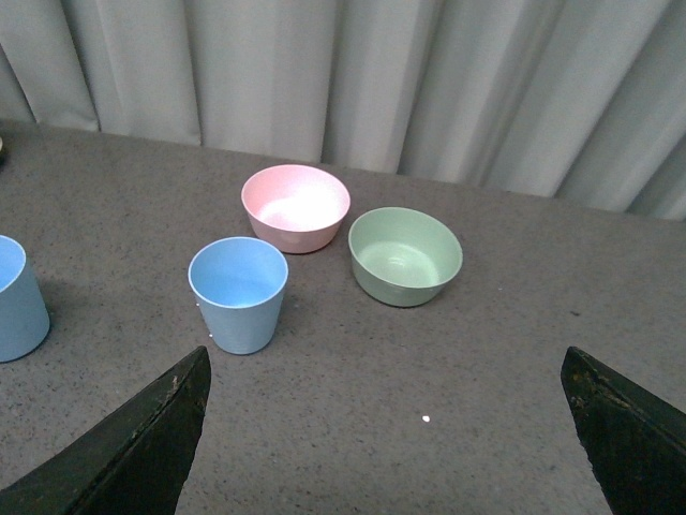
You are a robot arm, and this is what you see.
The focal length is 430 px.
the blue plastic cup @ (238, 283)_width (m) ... 0.073
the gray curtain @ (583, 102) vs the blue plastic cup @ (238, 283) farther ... gray curtain
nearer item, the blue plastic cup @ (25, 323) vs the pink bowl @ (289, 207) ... blue plastic cup
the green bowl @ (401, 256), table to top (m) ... 0.043
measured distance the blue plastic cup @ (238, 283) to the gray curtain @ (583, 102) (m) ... 0.494
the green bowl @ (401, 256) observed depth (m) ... 0.493
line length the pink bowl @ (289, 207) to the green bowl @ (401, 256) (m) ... 0.150
